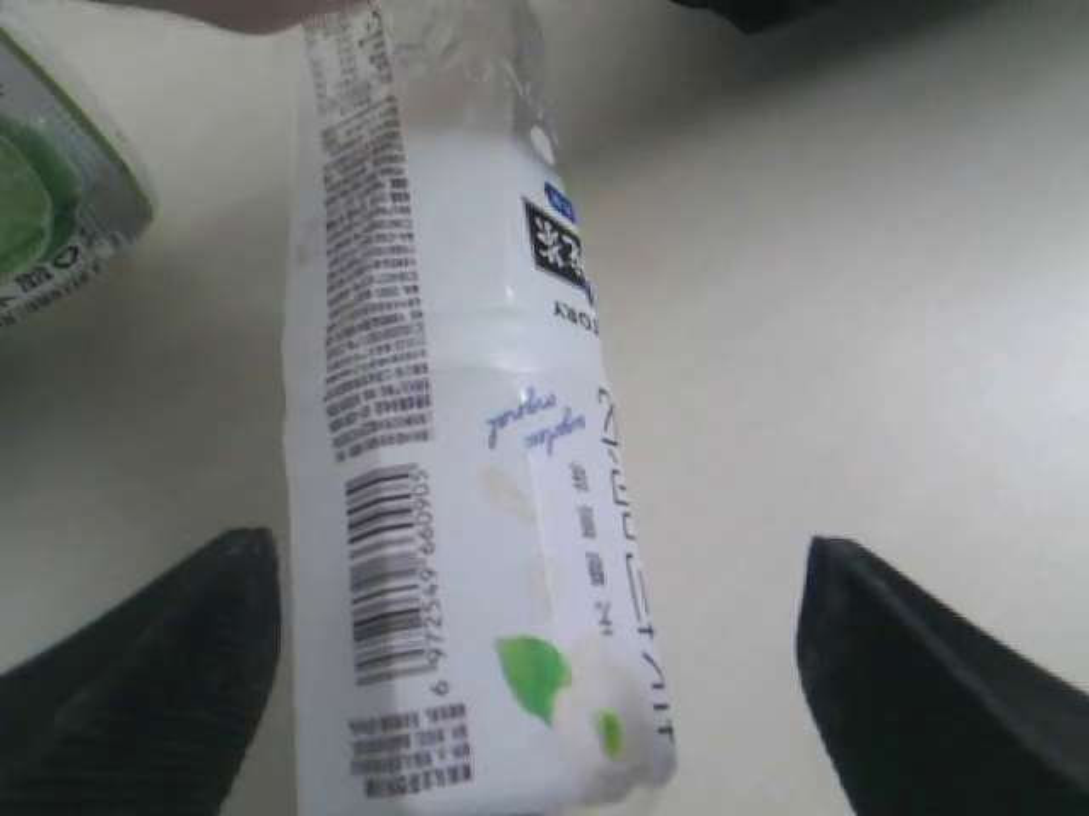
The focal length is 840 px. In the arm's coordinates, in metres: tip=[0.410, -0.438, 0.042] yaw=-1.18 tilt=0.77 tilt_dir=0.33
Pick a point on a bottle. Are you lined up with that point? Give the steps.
Bottle: pixel (478, 663)
Going straight down, the gripper lands at: (551, 597)
Gap right in the picture ≈ -0.010 m
Gap up in the picture ≈ -0.010 m
Picture right, in the arm's axes = (cos(yaw), sin(yaw)) = (cos(-1.18), sin(-1.18)) = (0.381, -0.925)
Picture up, in the arm's axes = (-sin(yaw), cos(yaw)) = (0.925, 0.381)
Move = gap right * picture right + gap up * picture up = -0.010 * (0.381, -0.925) + (-0.010) * (0.925, 0.381) = (-0.013, 0.005) m
New position = tip + move = (0.410, -0.438) + (-0.013, 0.005) = (0.397, -0.433) m
Distance to move = sqrt((-0.013)^2 + 0.005^2) = 0.014 m
Lined up (within 0.02 m)? 0.014 < 0.02, so yes
